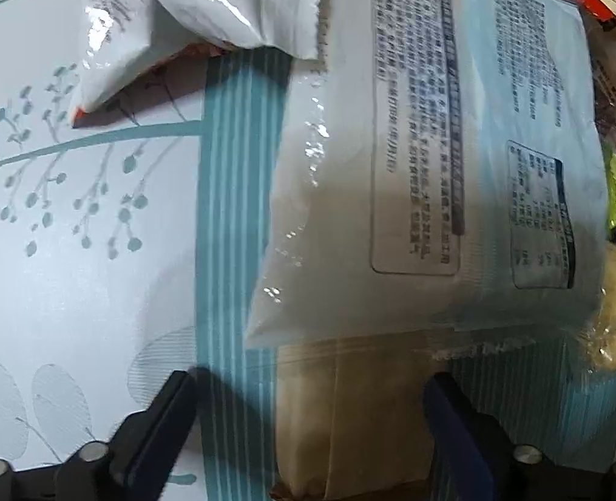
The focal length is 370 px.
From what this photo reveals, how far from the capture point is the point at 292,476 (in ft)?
0.347

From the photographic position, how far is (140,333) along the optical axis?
0.110 meters

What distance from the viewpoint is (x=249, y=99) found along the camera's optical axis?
0.120m

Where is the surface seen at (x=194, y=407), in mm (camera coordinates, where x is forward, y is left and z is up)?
(100, 34, -46)

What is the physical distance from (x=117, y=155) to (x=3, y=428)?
11.6 cm

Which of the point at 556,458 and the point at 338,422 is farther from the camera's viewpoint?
the point at 556,458

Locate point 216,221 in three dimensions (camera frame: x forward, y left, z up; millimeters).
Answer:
(116, 29, 9)

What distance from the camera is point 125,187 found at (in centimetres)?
11.2

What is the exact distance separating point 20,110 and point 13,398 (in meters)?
0.112

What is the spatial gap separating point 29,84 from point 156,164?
7.5 centimetres

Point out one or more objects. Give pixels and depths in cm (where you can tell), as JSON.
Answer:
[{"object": "large pale blue-and-white bag", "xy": [430, 143]}, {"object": "tan paper-wrapped packet", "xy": [358, 416], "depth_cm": 10.8}, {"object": "small white pouch", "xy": [187, 3]}, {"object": "tree-patterned cloth", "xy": [36, 246], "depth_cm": 10.6}]

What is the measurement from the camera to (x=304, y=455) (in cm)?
10.6

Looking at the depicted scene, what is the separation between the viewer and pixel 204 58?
0.389 ft

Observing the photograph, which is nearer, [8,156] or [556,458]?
[8,156]

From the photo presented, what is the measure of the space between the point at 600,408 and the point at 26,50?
31.9 centimetres

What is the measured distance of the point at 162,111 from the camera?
116 millimetres

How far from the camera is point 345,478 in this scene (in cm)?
10.6
